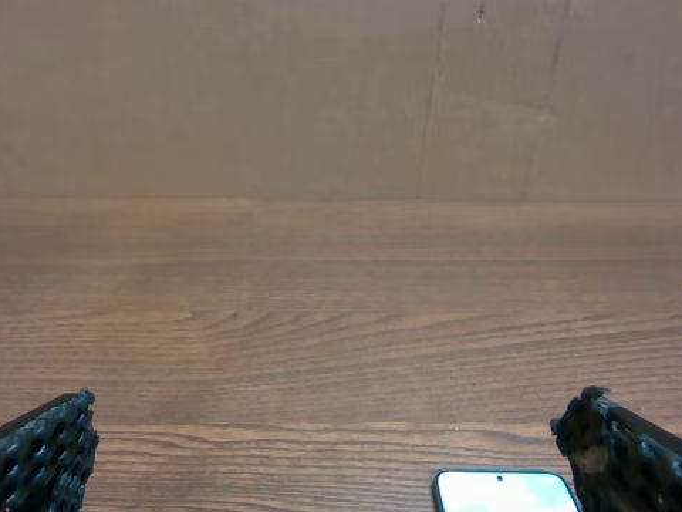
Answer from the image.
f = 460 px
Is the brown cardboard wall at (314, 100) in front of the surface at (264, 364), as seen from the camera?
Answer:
No.
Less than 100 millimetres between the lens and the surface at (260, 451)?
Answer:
No.
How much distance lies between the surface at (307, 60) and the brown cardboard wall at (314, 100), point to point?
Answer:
47 millimetres.
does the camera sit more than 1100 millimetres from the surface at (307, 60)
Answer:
No.
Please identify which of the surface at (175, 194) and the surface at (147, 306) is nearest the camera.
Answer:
The surface at (147, 306).
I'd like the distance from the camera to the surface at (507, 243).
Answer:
532 millimetres.
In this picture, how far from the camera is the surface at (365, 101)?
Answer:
573 millimetres.
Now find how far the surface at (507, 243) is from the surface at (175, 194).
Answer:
425 millimetres.
